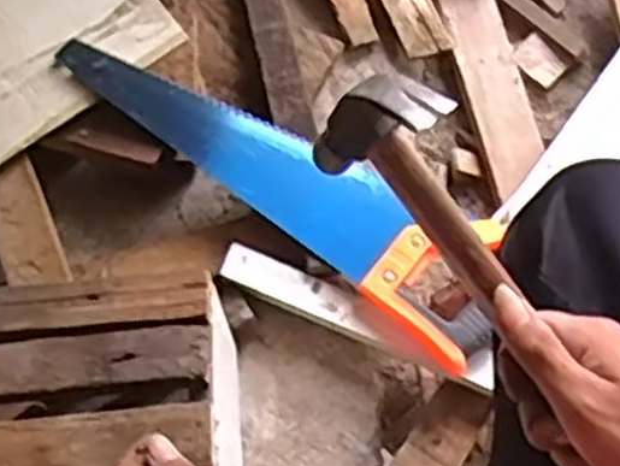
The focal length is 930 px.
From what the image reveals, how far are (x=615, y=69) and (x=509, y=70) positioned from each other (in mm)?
93

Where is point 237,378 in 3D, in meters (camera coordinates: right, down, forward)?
(-0.055, 0.111, 0.715)

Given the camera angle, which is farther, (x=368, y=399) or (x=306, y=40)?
(x=306, y=40)

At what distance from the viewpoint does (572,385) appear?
0.42m

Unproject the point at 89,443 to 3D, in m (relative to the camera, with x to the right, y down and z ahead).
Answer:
(-0.125, 0.120, 0.538)

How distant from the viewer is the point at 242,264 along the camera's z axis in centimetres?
71.7

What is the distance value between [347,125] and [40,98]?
37.9cm

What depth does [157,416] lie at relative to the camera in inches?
21.18

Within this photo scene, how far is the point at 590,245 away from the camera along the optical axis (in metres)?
0.52

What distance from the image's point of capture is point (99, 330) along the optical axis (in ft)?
1.85

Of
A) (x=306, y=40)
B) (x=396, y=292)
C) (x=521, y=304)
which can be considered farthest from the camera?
(x=306, y=40)

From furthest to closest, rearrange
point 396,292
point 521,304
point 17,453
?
point 396,292 > point 17,453 > point 521,304

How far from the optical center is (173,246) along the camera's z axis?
74.3 centimetres

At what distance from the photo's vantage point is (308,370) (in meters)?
0.72

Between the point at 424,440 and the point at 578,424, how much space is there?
296 millimetres

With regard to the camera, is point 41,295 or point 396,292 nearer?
point 41,295

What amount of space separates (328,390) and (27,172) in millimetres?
293

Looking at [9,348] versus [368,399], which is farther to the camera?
[368,399]

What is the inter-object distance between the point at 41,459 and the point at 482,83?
0.50m

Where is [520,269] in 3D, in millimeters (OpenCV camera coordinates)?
(120, 21, 529)

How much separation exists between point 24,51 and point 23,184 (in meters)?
0.11

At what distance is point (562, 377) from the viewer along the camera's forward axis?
16.56 inches

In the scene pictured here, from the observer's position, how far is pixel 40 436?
0.54m
